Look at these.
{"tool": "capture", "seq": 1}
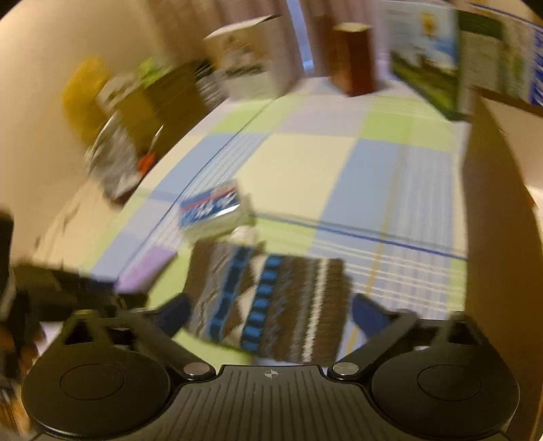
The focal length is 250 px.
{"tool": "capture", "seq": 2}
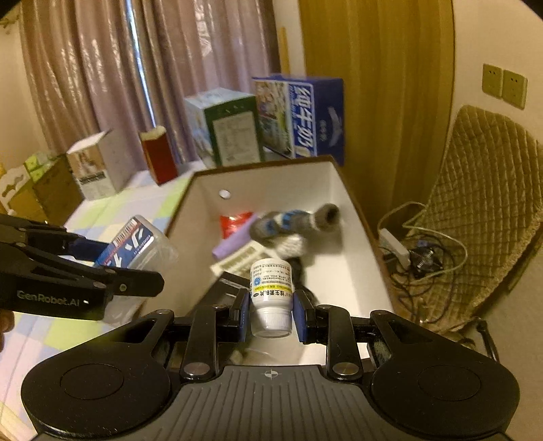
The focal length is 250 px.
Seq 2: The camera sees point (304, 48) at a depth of 20.7 inches.
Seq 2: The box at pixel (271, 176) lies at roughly 17.0 inches from the camera.
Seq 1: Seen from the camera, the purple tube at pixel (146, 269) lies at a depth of 11.3 inches.
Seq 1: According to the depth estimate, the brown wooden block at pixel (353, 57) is 14.2 inches from the camera.
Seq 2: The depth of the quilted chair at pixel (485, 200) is 19.0 inches.
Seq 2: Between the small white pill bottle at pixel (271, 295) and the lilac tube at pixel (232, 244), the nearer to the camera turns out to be the small white pill bottle.
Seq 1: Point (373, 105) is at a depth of 15.4 inches.
